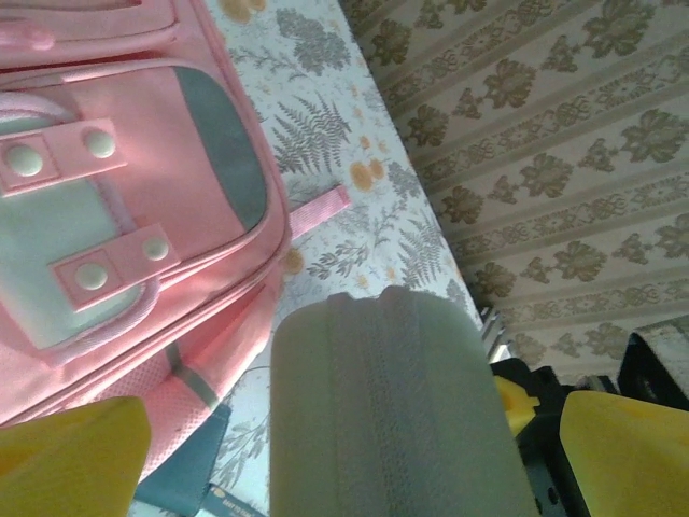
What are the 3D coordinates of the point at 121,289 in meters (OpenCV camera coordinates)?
(-0.112, 0.015, 0.206)

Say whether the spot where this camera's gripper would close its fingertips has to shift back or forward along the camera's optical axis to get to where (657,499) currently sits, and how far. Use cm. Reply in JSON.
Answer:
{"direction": "back", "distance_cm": 2.7}

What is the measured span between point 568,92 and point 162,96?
0.518m

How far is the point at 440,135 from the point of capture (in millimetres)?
668

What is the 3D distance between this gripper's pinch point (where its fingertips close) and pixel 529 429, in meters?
0.110

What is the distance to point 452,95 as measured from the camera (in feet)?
2.075

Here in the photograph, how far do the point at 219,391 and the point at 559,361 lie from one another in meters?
0.623

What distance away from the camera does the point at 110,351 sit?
0.217 meters

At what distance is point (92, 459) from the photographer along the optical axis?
0.075m

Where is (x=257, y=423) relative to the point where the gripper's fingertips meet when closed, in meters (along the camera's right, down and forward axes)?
(-0.079, 0.106, 0.263)

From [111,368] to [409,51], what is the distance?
0.608 meters

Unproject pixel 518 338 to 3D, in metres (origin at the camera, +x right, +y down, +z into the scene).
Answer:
(0.298, 0.139, 0.733)

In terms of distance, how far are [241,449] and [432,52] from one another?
1.920 feet

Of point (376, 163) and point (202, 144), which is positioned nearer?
point (202, 144)

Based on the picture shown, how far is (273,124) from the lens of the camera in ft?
1.495

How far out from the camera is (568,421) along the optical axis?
91mm

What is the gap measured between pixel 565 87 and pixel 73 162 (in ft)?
1.880

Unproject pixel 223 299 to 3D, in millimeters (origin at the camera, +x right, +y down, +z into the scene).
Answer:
(-81, 26, 272)

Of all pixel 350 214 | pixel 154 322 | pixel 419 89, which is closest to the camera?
pixel 154 322

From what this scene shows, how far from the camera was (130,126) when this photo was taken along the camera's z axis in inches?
8.81

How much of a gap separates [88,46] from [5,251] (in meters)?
0.112

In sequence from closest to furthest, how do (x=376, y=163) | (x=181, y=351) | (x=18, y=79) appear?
1. (x=18, y=79)
2. (x=181, y=351)
3. (x=376, y=163)

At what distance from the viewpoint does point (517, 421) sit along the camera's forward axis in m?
0.161

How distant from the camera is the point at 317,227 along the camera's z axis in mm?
466

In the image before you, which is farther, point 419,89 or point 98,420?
point 419,89

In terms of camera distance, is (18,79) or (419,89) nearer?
(18,79)

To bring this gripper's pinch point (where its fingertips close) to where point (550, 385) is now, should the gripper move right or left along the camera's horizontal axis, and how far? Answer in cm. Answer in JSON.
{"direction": "right", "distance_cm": 8.1}
